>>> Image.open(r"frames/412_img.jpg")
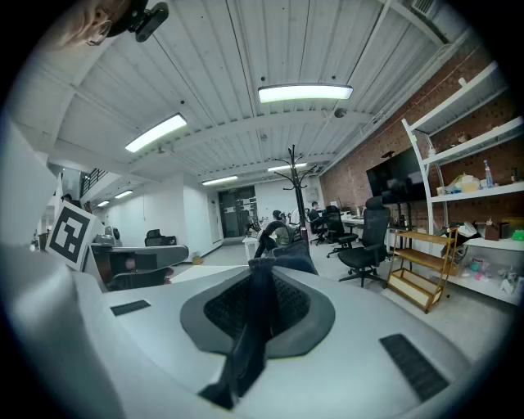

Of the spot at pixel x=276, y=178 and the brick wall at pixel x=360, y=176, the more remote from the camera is the spot at pixel x=276, y=178.
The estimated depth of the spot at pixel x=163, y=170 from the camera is 3.15 m.
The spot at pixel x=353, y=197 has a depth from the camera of 3.12 m.
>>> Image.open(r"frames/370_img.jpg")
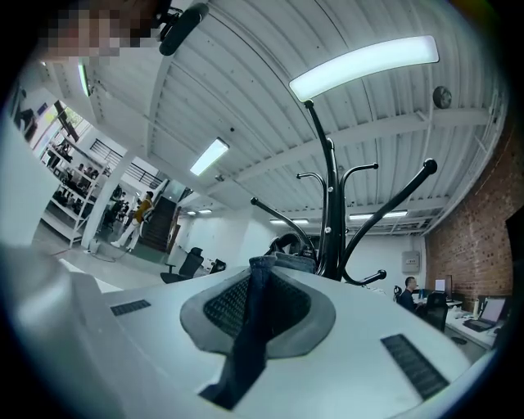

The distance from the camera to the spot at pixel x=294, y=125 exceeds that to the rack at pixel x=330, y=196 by 1.14 m.
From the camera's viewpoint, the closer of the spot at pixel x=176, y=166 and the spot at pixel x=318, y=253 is the spot at pixel x=318, y=253.
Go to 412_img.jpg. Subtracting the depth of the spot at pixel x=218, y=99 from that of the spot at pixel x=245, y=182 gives 3.72 m.
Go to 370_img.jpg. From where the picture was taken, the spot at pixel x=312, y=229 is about 4.22 m away.
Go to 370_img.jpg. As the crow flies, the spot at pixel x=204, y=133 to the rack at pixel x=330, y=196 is 2.27 m.
